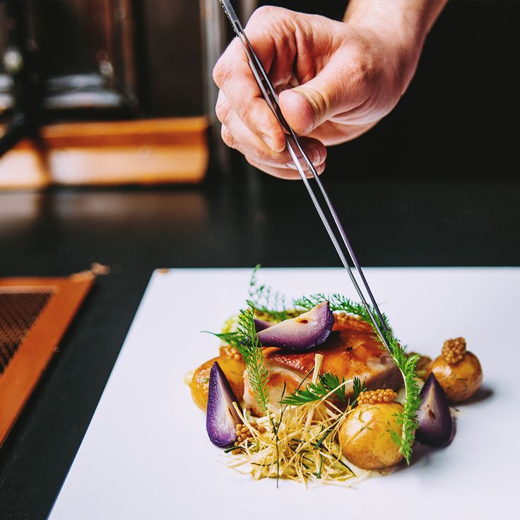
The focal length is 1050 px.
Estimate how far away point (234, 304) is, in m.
0.82
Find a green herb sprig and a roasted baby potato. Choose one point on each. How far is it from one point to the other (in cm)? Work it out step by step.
Green herb sprig: at (397, 358), depth ≈ 64.9 cm
Roasted baby potato: at (457, 371), depth ≈ 67.7 cm
Gap across the image ≈ 4.4 cm
Depth gap = 67.7 - 64.9 = 2.8 cm
Distance = √(gap across the image² + depth gap²) = √(4.4² + 2.8²) = 5.2 cm
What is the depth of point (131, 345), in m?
0.76
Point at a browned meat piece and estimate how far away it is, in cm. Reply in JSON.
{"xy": [337, 360], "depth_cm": 66.7}
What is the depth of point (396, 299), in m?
0.81
